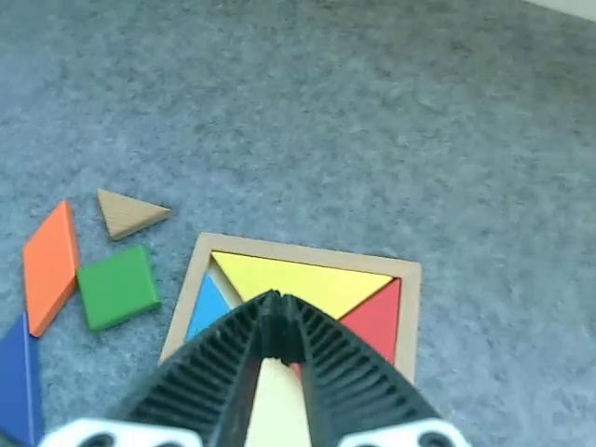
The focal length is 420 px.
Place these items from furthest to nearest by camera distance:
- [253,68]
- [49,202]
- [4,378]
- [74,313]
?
[253,68]
[49,202]
[74,313]
[4,378]

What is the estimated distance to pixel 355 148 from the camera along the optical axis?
0.263 m

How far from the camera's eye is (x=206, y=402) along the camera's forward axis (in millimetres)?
81

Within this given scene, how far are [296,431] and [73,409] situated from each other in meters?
0.107

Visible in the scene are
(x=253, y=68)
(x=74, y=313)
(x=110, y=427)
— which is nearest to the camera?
(x=110, y=427)

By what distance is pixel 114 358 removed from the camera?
210 millimetres

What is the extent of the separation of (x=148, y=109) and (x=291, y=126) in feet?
0.309

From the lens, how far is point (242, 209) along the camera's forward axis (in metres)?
0.245

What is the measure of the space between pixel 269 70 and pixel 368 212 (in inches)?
4.98

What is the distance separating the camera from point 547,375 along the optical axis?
0.206 meters

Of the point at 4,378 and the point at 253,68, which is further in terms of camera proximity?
the point at 253,68

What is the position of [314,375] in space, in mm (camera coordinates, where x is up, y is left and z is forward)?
(-33, -1, 92)

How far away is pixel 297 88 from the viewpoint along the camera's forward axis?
0.284 metres

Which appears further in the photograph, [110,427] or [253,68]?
[253,68]

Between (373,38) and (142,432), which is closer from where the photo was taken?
(142,432)

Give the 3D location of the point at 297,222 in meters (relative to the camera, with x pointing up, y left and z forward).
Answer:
(0.001, 0.007, 0.242)

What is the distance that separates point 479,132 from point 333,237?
4.70 inches

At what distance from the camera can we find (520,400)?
202mm

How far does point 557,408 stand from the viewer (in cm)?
20.0

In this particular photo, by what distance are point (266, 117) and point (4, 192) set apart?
6.43 inches

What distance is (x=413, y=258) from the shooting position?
23.2 cm

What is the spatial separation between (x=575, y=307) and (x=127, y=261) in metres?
0.237

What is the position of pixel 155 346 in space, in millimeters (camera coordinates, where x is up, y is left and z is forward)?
(-62, 77, 213)
